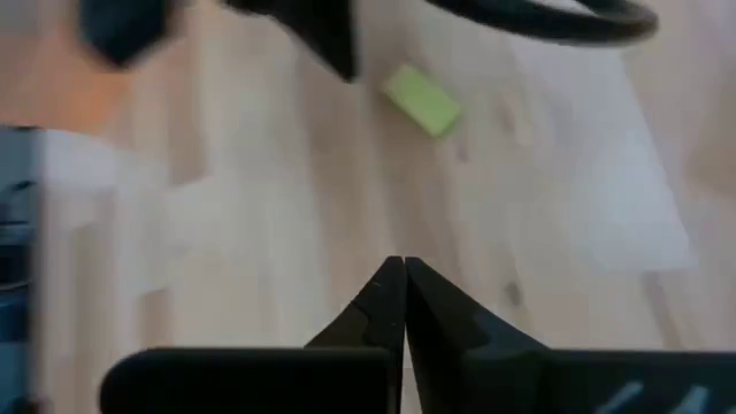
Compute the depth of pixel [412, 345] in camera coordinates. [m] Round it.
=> approx. 0.09 m
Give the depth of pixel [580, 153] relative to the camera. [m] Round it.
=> approx. 0.18 m
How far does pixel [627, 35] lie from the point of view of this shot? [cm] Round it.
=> approx. 18 cm
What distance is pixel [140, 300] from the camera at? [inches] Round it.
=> approx. 12 in
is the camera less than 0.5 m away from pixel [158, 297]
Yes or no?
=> yes
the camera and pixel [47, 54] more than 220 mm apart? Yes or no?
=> yes
